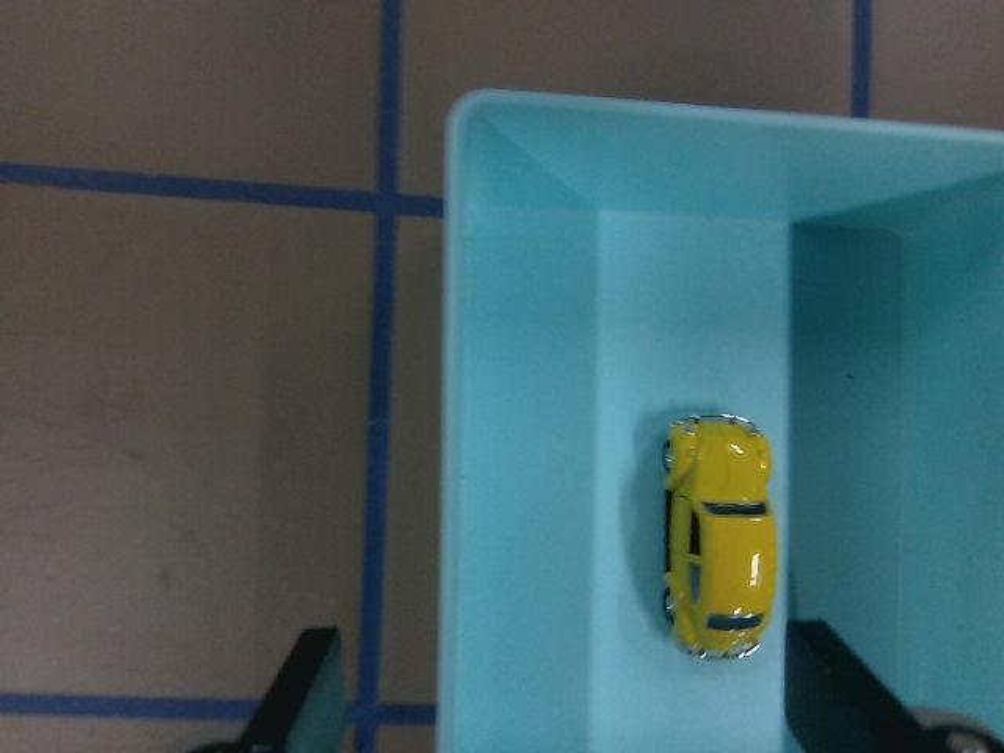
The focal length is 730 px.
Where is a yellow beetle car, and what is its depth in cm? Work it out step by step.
Location: (719, 538)
Edges: (665, 537), (777, 537)
Apparent size = 777 − 665 = 112 px
Actual size ≈ 5.0 cm
Depth = focal length × actual size / apparent size = 730 × 5.0 / 112 = 32.6 cm
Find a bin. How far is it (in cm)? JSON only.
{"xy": [518, 471], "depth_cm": 34.3}
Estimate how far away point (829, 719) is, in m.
0.127
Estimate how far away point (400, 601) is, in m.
0.340
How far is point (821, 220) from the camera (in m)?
0.358
